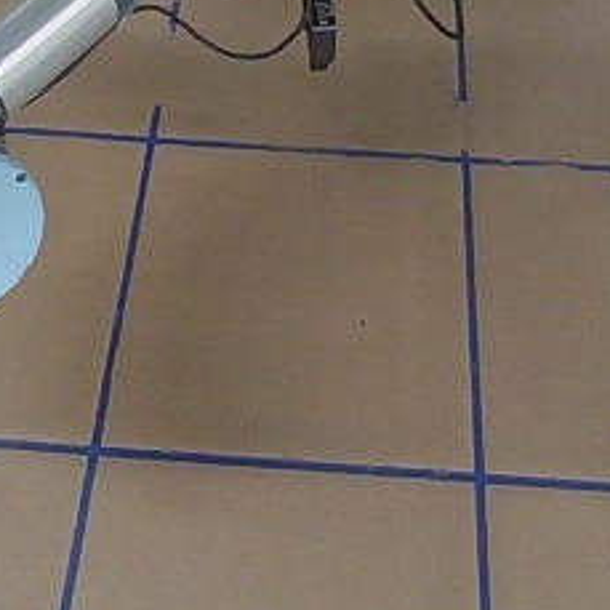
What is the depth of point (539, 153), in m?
1.242
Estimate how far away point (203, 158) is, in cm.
123.6
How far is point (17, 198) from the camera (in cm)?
67.6
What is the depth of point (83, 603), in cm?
93.8
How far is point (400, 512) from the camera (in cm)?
98.3
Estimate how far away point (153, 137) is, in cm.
126.0
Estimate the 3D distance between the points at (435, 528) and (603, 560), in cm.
16.4
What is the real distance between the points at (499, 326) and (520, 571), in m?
0.261
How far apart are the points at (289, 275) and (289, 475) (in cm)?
23.5
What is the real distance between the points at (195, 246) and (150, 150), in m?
0.155
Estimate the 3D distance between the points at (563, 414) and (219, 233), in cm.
43.6
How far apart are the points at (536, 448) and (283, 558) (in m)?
0.286
